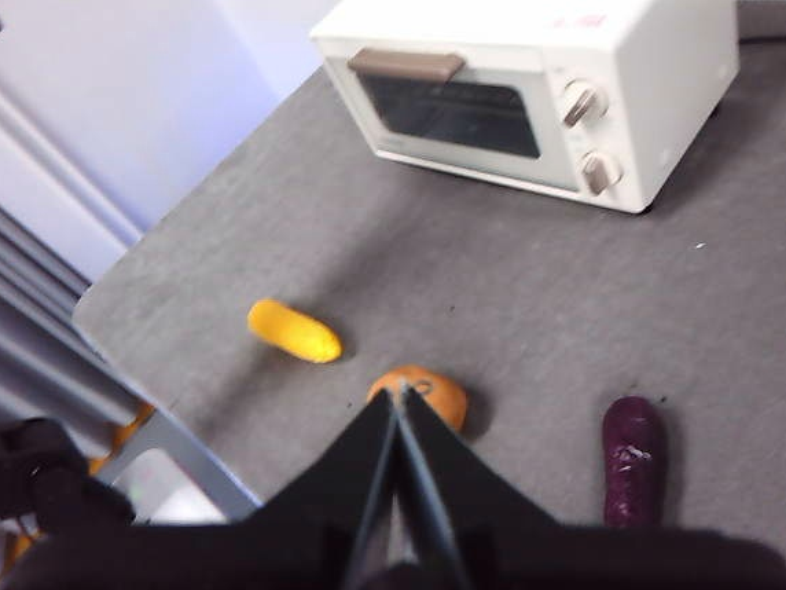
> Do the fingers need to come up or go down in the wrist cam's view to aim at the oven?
Up in the wrist-cam view.
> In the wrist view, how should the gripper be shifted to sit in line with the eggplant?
The offset is 160 mm to the right and 192 mm down.
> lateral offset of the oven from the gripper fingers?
Just about 110 mm to the right.
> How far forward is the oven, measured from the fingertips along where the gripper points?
About 423 mm, forward only.
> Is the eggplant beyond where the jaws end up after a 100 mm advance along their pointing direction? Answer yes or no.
Yes
